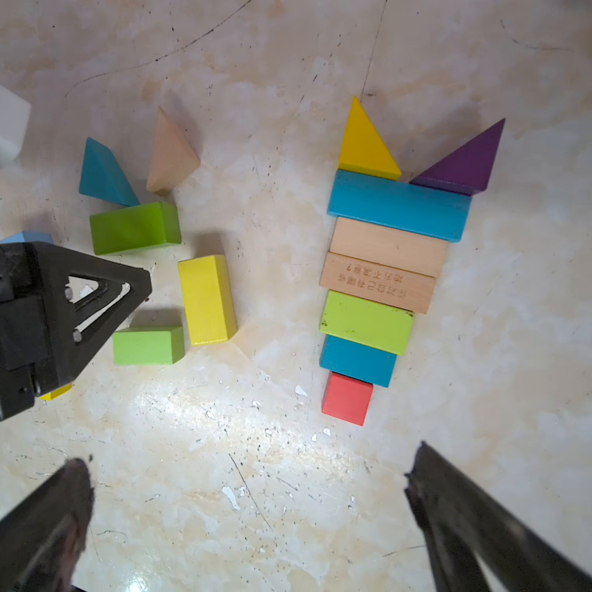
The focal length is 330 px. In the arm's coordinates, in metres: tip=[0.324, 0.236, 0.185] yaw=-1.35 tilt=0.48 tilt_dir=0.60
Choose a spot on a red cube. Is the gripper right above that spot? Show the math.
Red cube: at (346, 399)
Where the gripper would land: (295, 351)
Gap right in the image ≈ 0.039 m
Gap up in the image ≈ -0.028 m
Image right, in the arm's axes = (cos(yaw), sin(yaw)) = (cos(-1.35), sin(-1.35)) = (0.219, -0.976)
Image up, in the arm's axes = (-sin(yaw), cos(yaw)) = (0.976, 0.219)
Move = gap right · image right + gap up · image up = 0.039 · (0.219, -0.976) + (-0.028) · (0.976, 0.219) = (-0.019, -0.044) m
New position = tip + move = (0.324, 0.236) + (-0.019, -0.044) = (0.305, 0.192) m
Length of the move = √((-0.019)² + (-0.044)²) = 0.048 m
Lined up (within 0.02 m)? 0.048 ≥ 0.02, so no
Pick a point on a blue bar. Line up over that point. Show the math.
Blue bar: at (400, 205)
Where the gripper would land: (295, 351)
Gap right in the image ≈ 0.072 m
Gap up in the image ≈ 0.101 m
Image right, in the arm's axes = (cos(yaw), sin(yaw)) = (cos(-1.35), sin(-1.35)) = (0.219, -0.976)
Image up, in the arm's axes = (-sin(yaw), cos(yaw)) = (0.976, 0.219)
Move = gap right · image right + gap up · image up = 0.072 · (0.219, -0.976) + 0.101 · (0.976, 0.219) = (0.114, -0.048) m
New position = tip + move = (0.324, 0.236) + (0.114, -0.048) = (0.438, 0.188) m
Length of the move = √(0.114² + (-0.048)²) = 0.124 m
Lined up to begin with (within 0.02 m)? 0.124 ≥ 0.02, so no
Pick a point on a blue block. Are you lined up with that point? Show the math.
Blue block: at (357, 361)
Where the gripper would land: (295, 351)
Gap right in the image ≈ 0.046 m
Gap up in the image ≈ -0.001 m
Image right, in the arm's axes = (cos(yaw), sin(yaw)) = (cos(-1.35), sin(-1.35)) = (0.219, -0.976)
Image up, in the arm's axes = (-sin(yaw), cos(yaw)) = (0.976, 0.219)
Move = gap right · image right + gap up · image up = 0.046 · (0.219, -0.976) + (-0.001) · (0.976, 0.219) = (0.009, -0.045) m
New position = tip + move = (0.324, 0.236) + (0.009, -0.045) = (0.333, 0.191) m
Length of the move = √(0.009² + (-0.045)²) = 0.046 m
Lined up (within 0.02 m)? 0.046 ≥ 0.02, so no
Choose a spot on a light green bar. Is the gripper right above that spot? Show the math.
Light green bar: at (366, 322)
Where the gripper would land: (295, 351)
Gap right in the image ≈ 0.052 m
Gap up in the image ≈ 0.025 m
Image right, in the arm's axes = (cos(yaw), sin(yaw)) = (cos(-1.35), sin(-1.35)) = (0.219, -0.976)
Image up, in the arm's axes = (-sin(yaw), cos(yaw)) = (0.976, 0.219)
Move = gap right · image right + gap up · image up = 0.052 · (0.219, -0.976) + 0.025 · (0.976, 0.219) = (0.036, -0.045) m
New position = tip + move = (0.324, 0.236) + (0.036, -0.045) = (0.360, 0.191) m
Length of the move = √(0.036² + (-0.045)²) = 0.058 m
Lined up (within 0.02 m)? 0.058 ≥ 0.02, so no
